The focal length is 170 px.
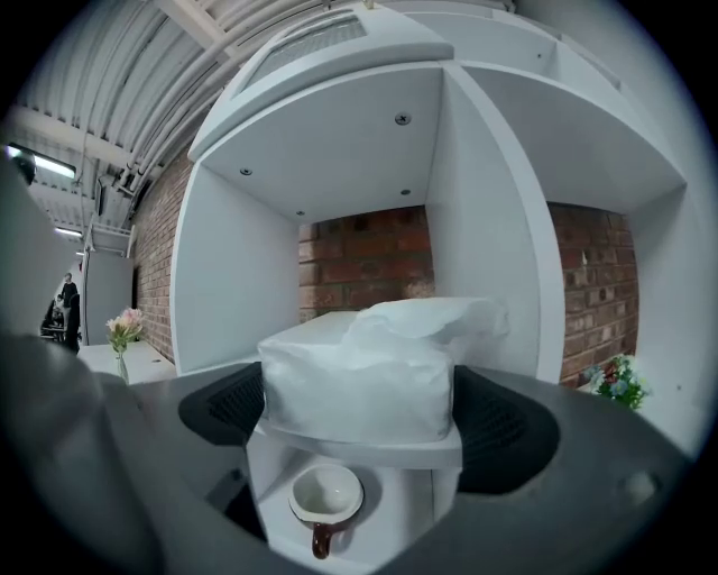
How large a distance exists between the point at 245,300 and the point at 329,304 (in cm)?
21.9

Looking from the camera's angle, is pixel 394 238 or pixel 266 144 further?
pixel 394 238

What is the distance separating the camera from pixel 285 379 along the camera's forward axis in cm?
6.8

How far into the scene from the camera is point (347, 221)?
40.5cm

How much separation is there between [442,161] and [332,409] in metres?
0.21

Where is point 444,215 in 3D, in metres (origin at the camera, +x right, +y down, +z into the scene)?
(0.097, -0.075, 0.165)

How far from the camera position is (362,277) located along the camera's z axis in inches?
15.20

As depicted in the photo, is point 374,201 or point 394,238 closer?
point 374,201

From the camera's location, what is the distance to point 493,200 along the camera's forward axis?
7.2 cm

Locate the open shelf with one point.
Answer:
(370, 447)

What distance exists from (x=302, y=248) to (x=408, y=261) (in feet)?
0.89

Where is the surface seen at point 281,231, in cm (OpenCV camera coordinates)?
(-13.3, -9.3, 28.2)

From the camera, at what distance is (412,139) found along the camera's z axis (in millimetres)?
138

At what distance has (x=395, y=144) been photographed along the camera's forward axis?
0.15 m

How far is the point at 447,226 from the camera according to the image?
164mm

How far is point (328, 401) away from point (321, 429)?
0.065 ft

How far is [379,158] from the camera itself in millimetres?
170

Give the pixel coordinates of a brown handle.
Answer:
(322, 540)

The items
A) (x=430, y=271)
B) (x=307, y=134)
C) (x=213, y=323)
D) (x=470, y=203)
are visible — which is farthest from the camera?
(x=430, y=271)
